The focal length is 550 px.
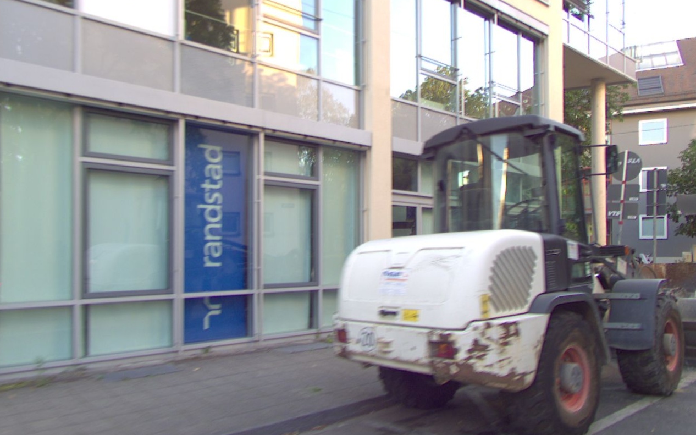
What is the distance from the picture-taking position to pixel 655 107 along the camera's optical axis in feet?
117

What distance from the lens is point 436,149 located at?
5.69m

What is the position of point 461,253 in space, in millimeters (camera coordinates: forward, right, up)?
(4085, 828, -261)

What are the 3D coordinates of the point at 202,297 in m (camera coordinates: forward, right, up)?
(7.37, -2.03, -1.06)

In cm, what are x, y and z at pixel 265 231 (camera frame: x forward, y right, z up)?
(817, -125, -21)

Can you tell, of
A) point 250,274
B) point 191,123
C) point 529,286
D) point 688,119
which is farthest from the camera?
point 688,119

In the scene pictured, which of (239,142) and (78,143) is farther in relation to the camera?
(239,142)

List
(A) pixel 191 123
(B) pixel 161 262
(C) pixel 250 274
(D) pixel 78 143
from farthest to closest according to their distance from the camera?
(C) pixel 250 274 → (A) pixel 191 123 → (B) pixel 161 262 → (D) pixel 78 143

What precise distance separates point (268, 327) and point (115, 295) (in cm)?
245

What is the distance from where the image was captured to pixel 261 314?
25.2 feet

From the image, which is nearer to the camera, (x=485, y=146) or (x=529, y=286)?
(x=529, y=286)

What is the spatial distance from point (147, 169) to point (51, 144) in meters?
1.11

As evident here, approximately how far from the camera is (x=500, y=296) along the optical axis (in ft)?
13.3

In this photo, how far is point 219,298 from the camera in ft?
24.9

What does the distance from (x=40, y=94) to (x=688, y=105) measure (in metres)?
38.7

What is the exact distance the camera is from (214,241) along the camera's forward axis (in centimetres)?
756

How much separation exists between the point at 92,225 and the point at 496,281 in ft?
15.7

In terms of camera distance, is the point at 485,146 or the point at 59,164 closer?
the point at 485,146

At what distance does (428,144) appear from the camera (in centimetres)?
558

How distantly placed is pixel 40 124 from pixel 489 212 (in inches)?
196

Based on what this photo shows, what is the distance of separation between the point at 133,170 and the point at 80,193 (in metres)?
0.71

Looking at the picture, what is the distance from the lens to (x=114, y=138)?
21.7 feet

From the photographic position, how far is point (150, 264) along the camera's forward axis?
22.5 ft
